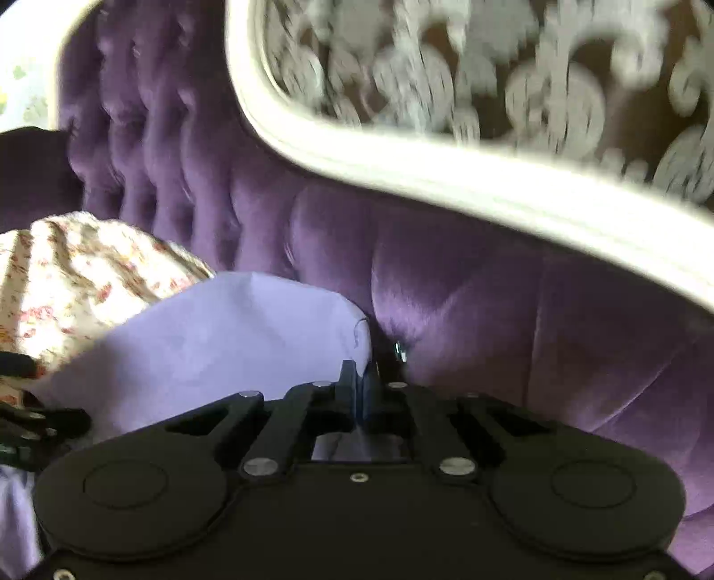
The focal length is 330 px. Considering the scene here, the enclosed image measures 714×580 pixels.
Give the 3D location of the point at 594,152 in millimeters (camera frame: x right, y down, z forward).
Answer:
(123, -75, 133)

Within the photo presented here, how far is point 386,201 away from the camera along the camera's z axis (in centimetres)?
20.1

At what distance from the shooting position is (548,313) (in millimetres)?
135

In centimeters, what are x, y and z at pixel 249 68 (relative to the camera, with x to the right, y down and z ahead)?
(-12.4, -24.5, 28.5)

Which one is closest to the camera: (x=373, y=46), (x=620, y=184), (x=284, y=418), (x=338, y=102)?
(x=284, y=418)

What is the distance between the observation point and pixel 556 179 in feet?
0.473

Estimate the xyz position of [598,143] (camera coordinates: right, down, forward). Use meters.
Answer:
(0.124, -0.079, 0.128)

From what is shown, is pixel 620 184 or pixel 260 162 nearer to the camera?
pixel 620 184

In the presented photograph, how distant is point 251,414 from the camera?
76 mm

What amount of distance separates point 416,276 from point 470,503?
0.458 ft

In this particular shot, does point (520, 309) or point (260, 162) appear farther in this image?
point (260, 162)

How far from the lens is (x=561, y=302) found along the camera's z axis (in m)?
0.132

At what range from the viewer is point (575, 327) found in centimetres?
12.6

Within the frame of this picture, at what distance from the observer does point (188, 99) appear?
1.007 feet

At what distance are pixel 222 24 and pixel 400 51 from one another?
26.4cm

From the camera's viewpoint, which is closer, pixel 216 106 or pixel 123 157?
pixel 216 106

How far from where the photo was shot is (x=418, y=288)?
0.178m

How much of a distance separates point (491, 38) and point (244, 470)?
0.227 meters

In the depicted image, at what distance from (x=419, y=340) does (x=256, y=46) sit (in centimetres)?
34.8

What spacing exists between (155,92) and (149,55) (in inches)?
2.61

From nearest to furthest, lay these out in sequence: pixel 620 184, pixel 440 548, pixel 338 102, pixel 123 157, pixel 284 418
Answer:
pixel 440 548, pixel 284 418, pixel 620 184, pixel 338 102, pixel 123 157

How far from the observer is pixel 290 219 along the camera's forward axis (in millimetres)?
249

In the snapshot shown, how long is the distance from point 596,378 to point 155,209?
480 millimetres
